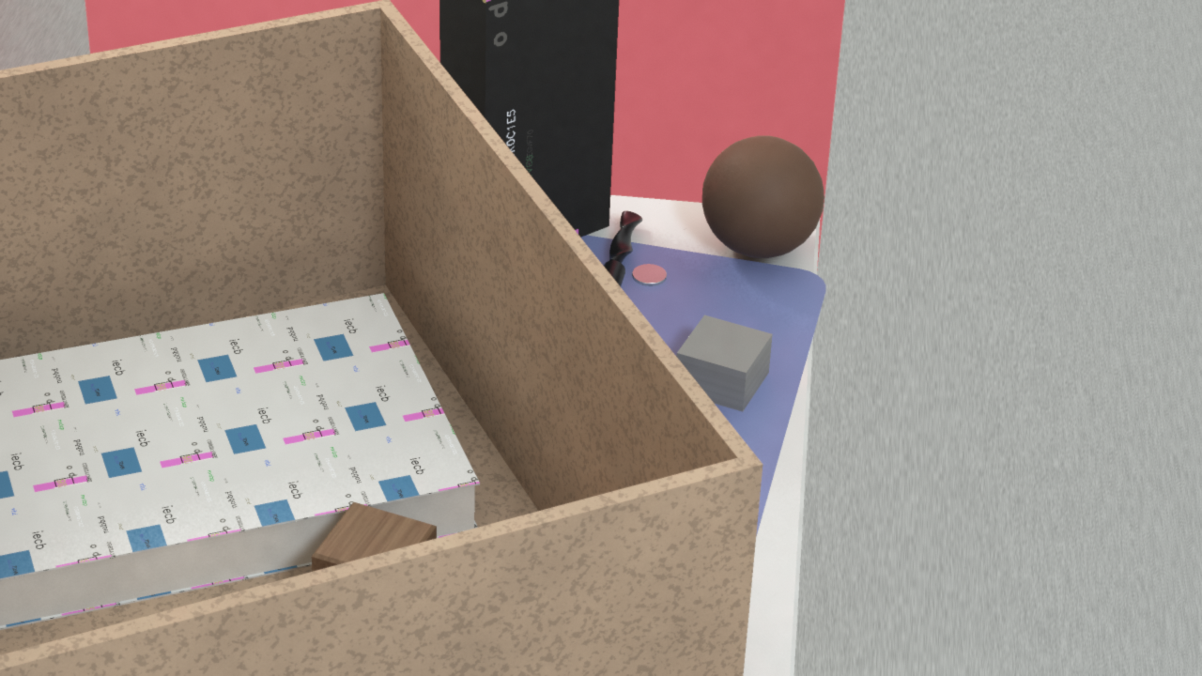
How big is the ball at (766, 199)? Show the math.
Actual size ≈ 6.6 cm
Edge pixels: (720, 153), (806, 240)
Size in pixels = sqrt((806 - 720)^2 + (240 - 153)^2) = 122 px
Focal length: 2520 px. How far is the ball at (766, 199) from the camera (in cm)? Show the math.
Distance from the camera = focal length * actual size / size in pixels = 2520 * 6.6 / 122 = 136.3 cm
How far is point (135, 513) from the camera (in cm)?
114.1
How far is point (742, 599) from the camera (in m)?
1.004
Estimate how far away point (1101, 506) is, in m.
2.278
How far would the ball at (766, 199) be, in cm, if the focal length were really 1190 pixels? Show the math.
Distance from the camera = focal length * actual size / size in pixels = 1190 * 6.6 / 122 = 64.4 cm
